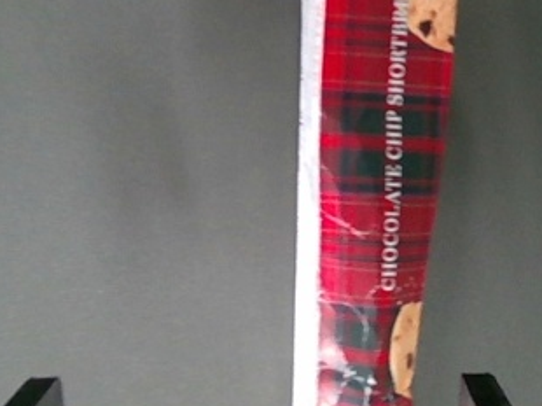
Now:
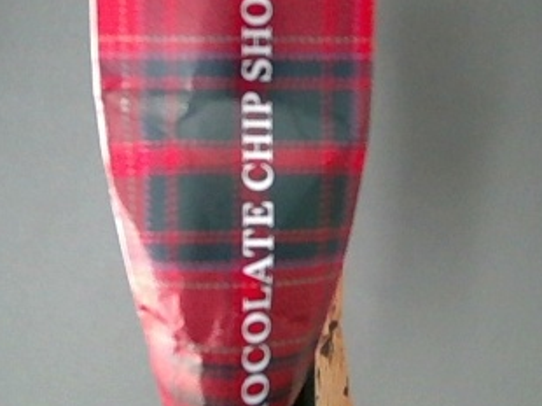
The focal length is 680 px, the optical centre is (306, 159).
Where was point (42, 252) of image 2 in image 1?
out of view
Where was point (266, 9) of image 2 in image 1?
moved
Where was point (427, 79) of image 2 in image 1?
[455, 182]
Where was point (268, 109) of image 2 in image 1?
moved
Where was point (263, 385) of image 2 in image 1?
moved
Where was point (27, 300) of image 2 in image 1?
out of view
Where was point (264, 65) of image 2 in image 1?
moved
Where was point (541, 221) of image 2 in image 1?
out of view
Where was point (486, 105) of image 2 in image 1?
out of view
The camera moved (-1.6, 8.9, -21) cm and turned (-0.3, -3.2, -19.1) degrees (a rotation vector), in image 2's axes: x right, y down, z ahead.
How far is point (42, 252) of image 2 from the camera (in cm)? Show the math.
In image 1: out of view, so can't triangulate
Depth ≈ 50.0 cm
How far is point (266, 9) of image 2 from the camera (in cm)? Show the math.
In image 1: it moved, so can't triangulate
Depth ≈ 9.9 cm
